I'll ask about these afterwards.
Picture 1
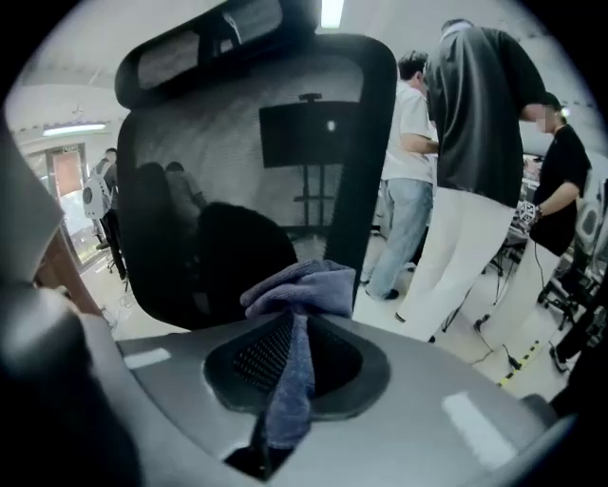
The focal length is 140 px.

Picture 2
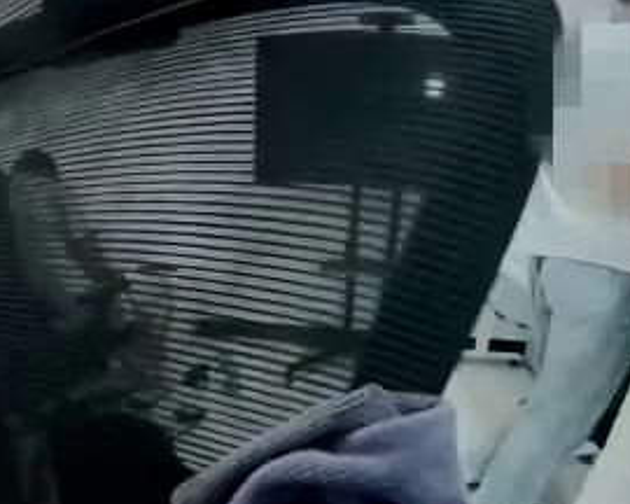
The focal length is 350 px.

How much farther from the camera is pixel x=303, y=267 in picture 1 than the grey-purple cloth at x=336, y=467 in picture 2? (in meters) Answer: 0.021 m
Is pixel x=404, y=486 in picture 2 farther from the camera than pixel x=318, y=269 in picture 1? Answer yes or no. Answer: no
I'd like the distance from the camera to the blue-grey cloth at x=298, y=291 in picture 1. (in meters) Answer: 0.098 m
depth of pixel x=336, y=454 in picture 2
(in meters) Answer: 0.090 m
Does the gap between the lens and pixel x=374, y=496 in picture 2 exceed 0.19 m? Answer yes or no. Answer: no
